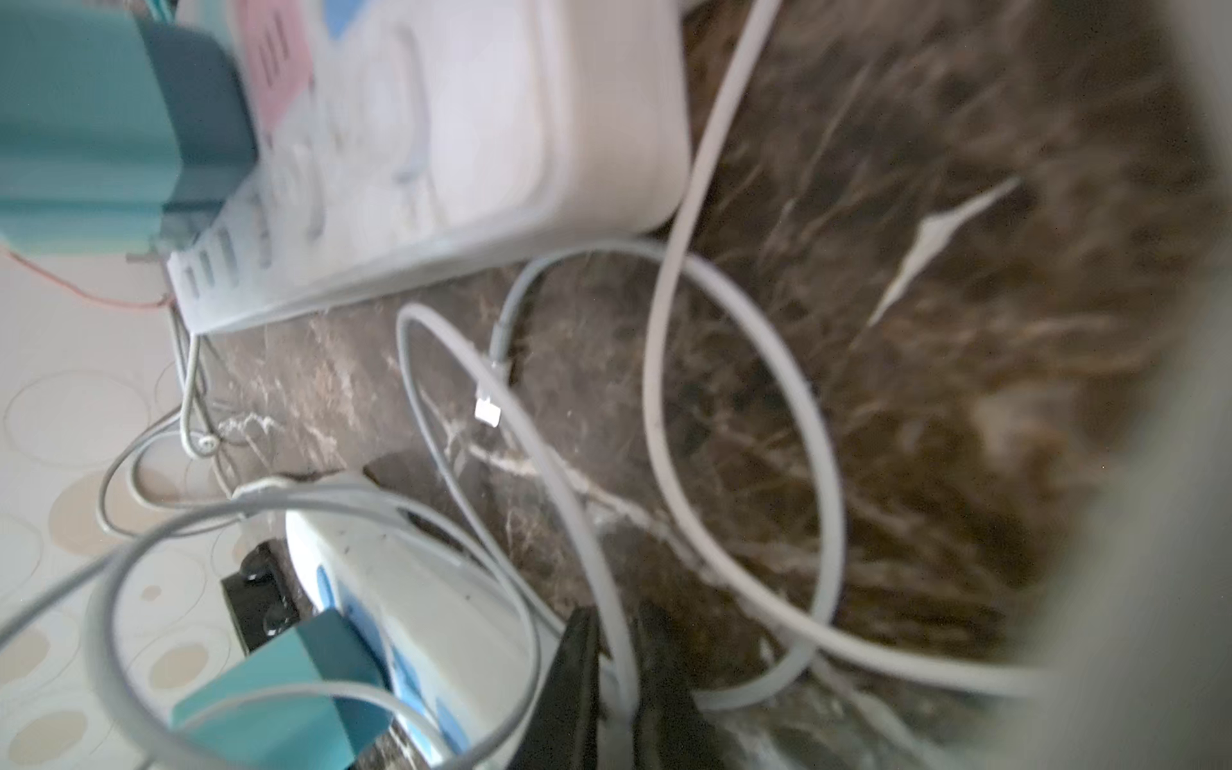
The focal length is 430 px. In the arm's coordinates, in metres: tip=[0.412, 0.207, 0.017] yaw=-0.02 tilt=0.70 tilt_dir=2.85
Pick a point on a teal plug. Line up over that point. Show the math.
Teal plug: pixel (305, 733)
Where the gripper would land: (632, 612)
Error right in the picture ≈ -0.094 m
Error up in the picture ≈ -0.066 m
Picture right, in the arm's axes = (cos(yaw), sin(yaw)) = (cos(-0.02), sin(-0.02)) = (1.000, -0.020)
Picture up, in the arm's axes = (-sin(yaw), cos(yaw)) = (0.020, 1.000)
Move = error right × picture right + error up × picture up = -0.094 × (1.000, -0.020) + (-0.066) × (0.020, 1.000) = (-0.095, -0.064) m
Goal = tip + move = (0.412, 0.207) + (-0.095, -0.064) = (0.317, 0.143) m
Length of the move = √((-0.095)² + (-0.064)²) = 0.115 m
Already lined up (within 0.02 m)? 0.115 ≥ 0.02, so no
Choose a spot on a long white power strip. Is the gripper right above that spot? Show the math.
Long white power strip: pixel (472, 135)
Where the gripper would land: (632, 612)
Error right in the picture ≈ -0.001 m
Error up in the picture ≈ 0.087 m
Picture right, in the arm's axes = (cos(yaw), sin(yaw)) = (cos(-0.02), sin(-0.02)) = (1.000, -0.020)
Picture up, in the arm's axes = (-sin(yaw), cos(yaw)) = (0.020, 1.000)
Move = error right × picture right + error up × picture up = -0.001 × (1.000, -0.020) + 0.087 × (0.020, 1.000) = (0.001, 0.087) m
Goal = tip + move = (0.412, 0.207) + (0.001, 0.087) = (0.413, 0.294) m
Length of the move = √(0.001² + 0.087²) = 0.087 m
Lined up (within 0.02 m)? 0.087 ≥ 0.02, so no
